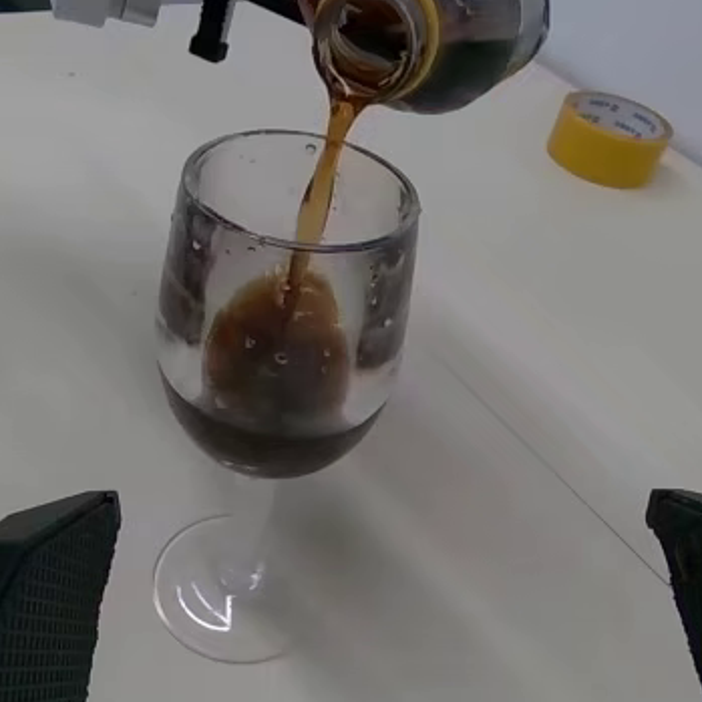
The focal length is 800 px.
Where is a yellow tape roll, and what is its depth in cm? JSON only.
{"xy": [616, 137], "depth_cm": 58.9}
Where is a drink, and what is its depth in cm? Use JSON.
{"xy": [318, 186], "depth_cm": 20.7}
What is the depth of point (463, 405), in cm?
41.9
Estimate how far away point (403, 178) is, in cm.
20.0
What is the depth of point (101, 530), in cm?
9.9
